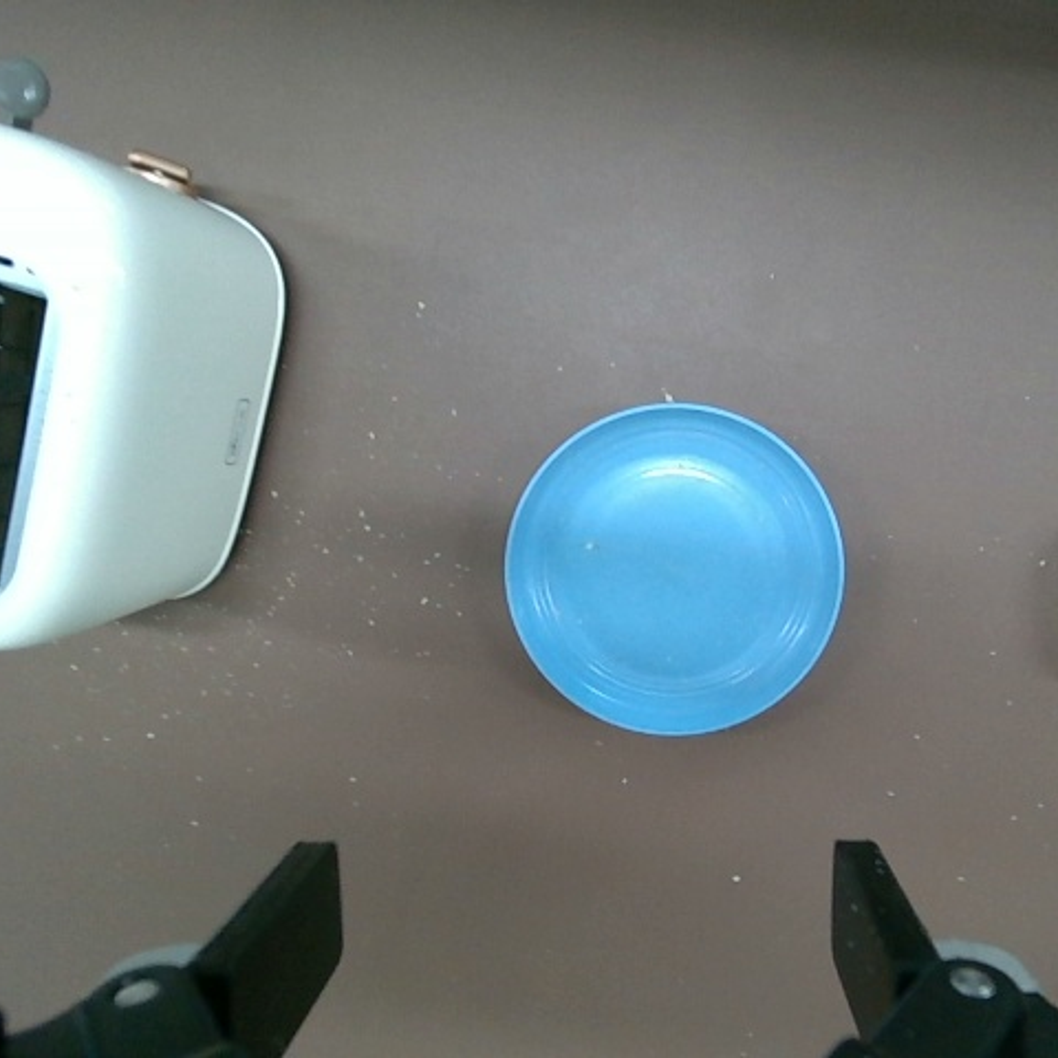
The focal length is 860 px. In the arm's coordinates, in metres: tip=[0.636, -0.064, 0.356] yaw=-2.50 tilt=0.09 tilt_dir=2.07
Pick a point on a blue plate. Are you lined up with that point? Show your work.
Blue plate: at (675, 556)
Where the gripper would land: (632, 537)
Offset right in the picture ≈ 0.025 m
Offset up in the picture ≈ -0.012 m
Picture right, in the arm's axes = (cos(yaw), sin(yaw)) = (cos(-2.50), sin(-2.50)) = (-0.801, -0.598)
Picture up, in the arm's axes = (-sin(yaw), cos(yaw)) = (0.598, -0.801)
Move = offset right · picture right + offset up · picture up = 0.025 · (-0.801, -0.598) + (-0.012) · (0.598, -0.801) = (-0.027, -0.005) m
Goal = tip + move = (0.636, -0.064) + (-0.027, -0.005) = (0.609, -0.069) m
Length of the move = √((-0.027)² + (-0.005)²) = 0.027 m
Lined up (within 0.02 m)? 0.027 ≥ 0.02, so no
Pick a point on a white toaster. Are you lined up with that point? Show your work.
White toaster: at (109, 307)
Where the gripper would land: (632, 537)
Offset right in the picture ≈ -0.208 m
Offset up in the picture ≈ 0.126 m
Picture right, in the arm's axes = (cos(yaw), sin(yaw)) = (cos(-2.50), sin(-2.50)) = (-0.801, -0.598)
Picture up, in the arm's axes = (-sin(yaw), cos(yaw)) = (0.598, -0.801)
Move = offset right · picture right + offset up · picture up = -0.208 · (-0.801, -0.598) + 0.126 · (0.598, -0.801) = (0.242, 0.023) m
Goal = tip + move = (0.636, -0.064) + (0.242, 0.023) = (0.878, -0.041) m
Length of the move = √(0.242² + 0.023²) = 0.243 m
Lined up (within 0.02 m)? 0.243 ≥ 0.02, so no
